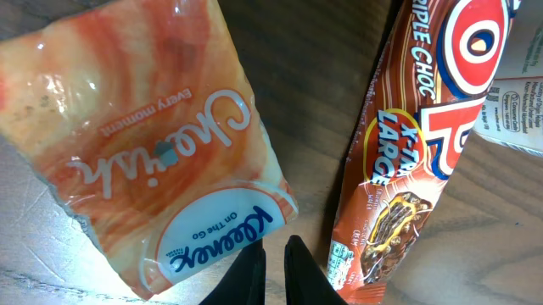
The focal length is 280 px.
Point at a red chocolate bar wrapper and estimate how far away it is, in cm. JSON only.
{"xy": [430, 84], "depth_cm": 9.3}
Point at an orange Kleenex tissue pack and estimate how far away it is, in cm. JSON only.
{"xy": [131, 124], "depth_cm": 6.7}
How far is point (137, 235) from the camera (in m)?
0.072
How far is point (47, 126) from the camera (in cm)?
6.3
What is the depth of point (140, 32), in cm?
6.4
